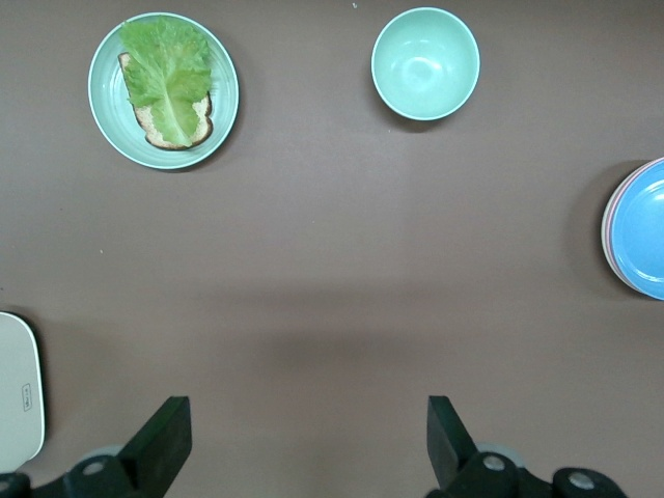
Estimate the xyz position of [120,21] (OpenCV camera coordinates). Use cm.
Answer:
(-29.0, -31.4, 53.9)

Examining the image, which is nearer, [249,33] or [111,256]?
[249,33]

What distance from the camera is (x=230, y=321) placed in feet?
1.928

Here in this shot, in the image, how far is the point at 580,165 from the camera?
0.557 metres

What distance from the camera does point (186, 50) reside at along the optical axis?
0.519 m

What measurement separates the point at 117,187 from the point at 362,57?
15.20 inches

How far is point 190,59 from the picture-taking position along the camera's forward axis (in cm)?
52.0

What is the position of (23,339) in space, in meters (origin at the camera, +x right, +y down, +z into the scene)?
(-0.444, 0.123, 0.567)

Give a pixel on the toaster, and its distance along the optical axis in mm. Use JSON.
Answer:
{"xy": [19, 387], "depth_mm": 553}

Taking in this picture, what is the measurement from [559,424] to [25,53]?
36.64 inches

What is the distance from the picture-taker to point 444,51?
1.719 feet

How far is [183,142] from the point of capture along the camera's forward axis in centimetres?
50.4

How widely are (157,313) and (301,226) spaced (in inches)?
9.81

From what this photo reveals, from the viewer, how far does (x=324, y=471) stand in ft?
2.020

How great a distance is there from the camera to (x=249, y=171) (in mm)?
561

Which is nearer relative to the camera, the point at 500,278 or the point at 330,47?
the point at 330,47

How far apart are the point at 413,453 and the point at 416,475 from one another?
1.46 inches
